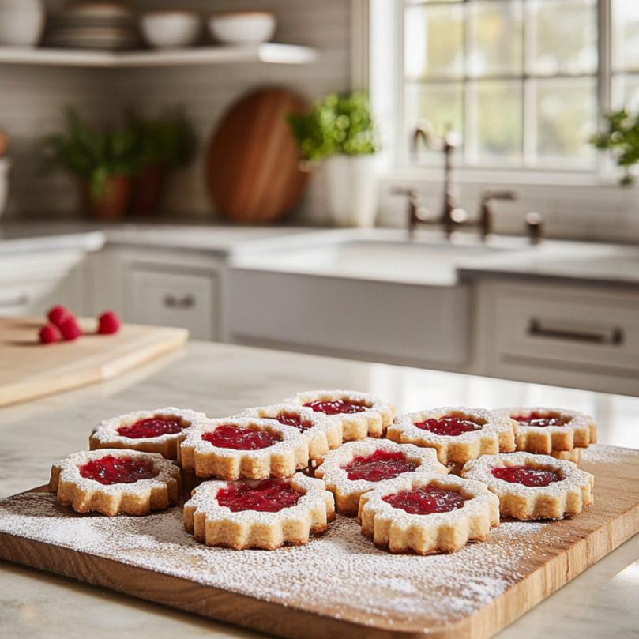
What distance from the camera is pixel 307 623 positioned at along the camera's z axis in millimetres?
904

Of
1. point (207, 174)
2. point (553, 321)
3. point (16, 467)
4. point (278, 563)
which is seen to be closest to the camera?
point (278, 563)

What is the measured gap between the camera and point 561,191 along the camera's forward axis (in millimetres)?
3699

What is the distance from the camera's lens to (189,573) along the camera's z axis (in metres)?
0.99

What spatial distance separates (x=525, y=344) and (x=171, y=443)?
1.80 metres

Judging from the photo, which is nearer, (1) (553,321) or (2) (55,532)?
(2) (55,532)

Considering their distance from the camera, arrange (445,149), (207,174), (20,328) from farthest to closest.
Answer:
1. (207,174)
2. (445,149)
3. (20,328)

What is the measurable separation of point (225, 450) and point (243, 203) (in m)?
3.17

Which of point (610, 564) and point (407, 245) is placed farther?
point (407, 245)

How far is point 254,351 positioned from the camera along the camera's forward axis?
6.78ft

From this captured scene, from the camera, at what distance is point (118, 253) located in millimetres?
3783

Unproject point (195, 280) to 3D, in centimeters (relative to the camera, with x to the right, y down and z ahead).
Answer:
(-40, -13, 356)

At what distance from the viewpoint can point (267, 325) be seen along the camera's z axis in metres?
3.40

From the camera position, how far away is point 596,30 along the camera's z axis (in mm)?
3650

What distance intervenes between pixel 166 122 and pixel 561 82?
1.71 m

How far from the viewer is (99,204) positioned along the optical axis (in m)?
4.43

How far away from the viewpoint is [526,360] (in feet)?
9.64

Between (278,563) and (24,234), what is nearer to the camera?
(278,563)

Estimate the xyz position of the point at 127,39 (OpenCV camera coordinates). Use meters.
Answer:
(-0.77, -1.12, 4.38)

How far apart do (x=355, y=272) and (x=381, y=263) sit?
0.64m

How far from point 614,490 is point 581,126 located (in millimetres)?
2740

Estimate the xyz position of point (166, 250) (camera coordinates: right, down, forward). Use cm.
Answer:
(-51, -23, 364)

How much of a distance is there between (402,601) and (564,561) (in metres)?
0.18
